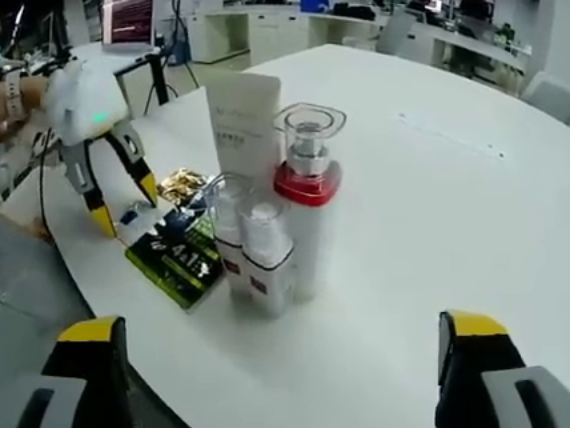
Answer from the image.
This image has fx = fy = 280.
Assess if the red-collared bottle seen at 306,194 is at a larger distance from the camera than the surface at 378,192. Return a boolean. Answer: False
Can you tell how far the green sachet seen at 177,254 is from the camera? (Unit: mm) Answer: 284
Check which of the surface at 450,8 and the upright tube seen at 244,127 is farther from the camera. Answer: surface at 450,8
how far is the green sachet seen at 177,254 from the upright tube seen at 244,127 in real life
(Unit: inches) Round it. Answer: 7
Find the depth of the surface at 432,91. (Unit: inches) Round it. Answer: 25
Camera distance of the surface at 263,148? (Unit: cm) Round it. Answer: 17
